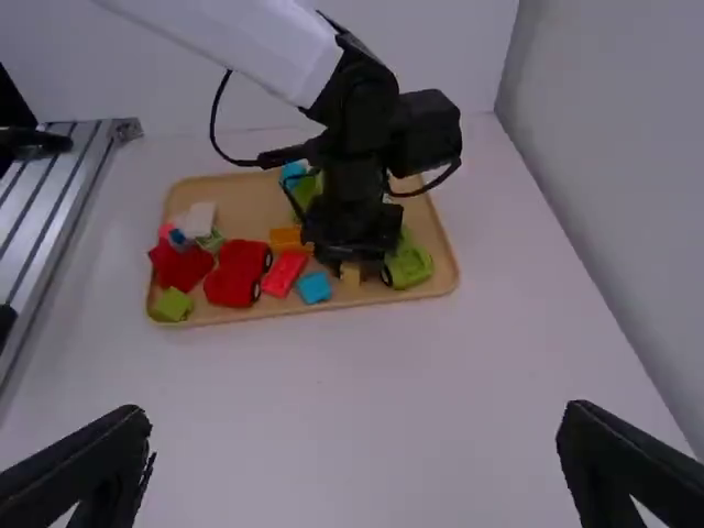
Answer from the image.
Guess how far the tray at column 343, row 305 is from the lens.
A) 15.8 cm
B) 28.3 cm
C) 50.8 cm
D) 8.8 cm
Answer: C
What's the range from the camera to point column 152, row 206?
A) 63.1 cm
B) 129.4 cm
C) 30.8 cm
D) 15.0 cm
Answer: A
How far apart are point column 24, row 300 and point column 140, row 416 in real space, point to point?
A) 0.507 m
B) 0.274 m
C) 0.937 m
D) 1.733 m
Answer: A
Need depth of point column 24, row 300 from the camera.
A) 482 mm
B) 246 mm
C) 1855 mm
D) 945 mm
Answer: A
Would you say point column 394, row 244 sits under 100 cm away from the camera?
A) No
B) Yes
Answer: B
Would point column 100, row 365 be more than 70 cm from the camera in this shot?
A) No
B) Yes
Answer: A
